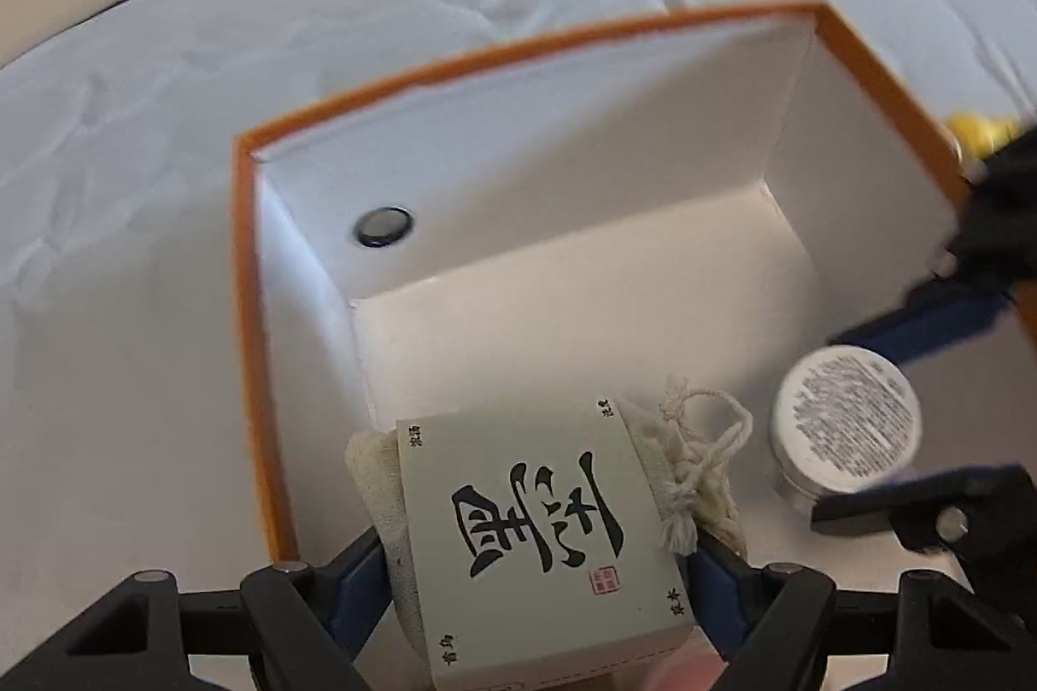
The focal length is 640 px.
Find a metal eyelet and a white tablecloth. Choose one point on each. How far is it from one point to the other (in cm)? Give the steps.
Metal eyelet: at (385, 227), depth: about 24.1 cm
White tablecloth: at (72, 202), depth: about 34.3 cm
Gap in the image plane: about 27.6 cm
Depth gap = 34.3 - 24.1 = 10.2 cm
Straight-line distance = sqrt(gap in the image plane^2 + depth gap^2) = sqrt(27.6^2 + 10.2^2) = 29.4 cm
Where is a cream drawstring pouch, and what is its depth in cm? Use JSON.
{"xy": [700, 466], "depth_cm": 13.8}
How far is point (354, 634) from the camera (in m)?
0.11
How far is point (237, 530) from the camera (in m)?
0.25
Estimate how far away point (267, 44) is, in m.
0.37
